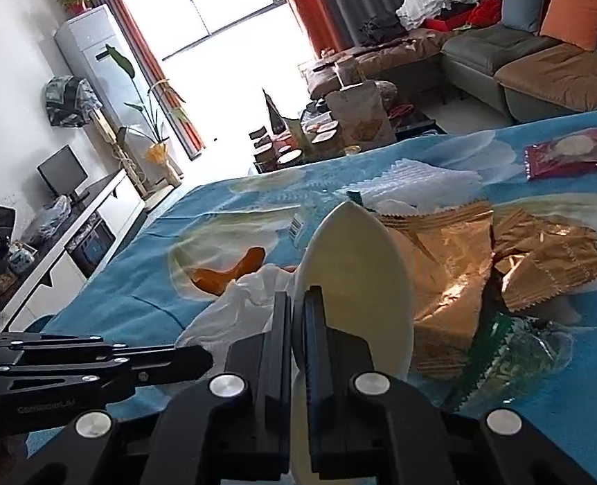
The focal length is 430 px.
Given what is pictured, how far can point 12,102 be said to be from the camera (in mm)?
2373

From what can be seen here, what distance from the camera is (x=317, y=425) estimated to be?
7.7 cm

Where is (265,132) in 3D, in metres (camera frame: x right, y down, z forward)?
(-0.123, -0.407, 1.550)

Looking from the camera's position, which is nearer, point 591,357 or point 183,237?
point 591,357

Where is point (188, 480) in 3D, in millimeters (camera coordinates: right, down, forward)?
(-17, 38, 58)

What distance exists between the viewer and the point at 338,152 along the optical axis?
1133 mm

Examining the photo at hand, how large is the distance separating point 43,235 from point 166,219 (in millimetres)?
2123

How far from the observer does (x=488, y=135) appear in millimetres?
373

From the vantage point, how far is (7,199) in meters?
2.155

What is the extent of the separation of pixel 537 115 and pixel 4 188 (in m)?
2.803

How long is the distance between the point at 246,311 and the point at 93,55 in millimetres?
3582

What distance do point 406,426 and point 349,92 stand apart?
120.0 centimetres

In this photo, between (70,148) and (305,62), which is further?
(305,62)

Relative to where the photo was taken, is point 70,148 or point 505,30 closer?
point 505,30

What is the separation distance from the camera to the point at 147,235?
1.781 ft

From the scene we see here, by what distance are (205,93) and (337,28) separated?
1406 mm

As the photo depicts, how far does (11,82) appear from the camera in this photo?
238.3cm

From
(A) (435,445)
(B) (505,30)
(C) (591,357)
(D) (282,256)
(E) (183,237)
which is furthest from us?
(B) (505,30)

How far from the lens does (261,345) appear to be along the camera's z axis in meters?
0.104

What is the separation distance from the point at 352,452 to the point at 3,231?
223mm

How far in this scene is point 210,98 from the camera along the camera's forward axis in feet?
12.726

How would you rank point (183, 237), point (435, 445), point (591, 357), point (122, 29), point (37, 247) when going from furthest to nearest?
1. point (122, 29)
2. point (37, 247)
3. point (183, 237)
4. point (591, 357)
5. point (435, 445)

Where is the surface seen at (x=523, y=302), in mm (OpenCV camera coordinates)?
(106, 30, 181)
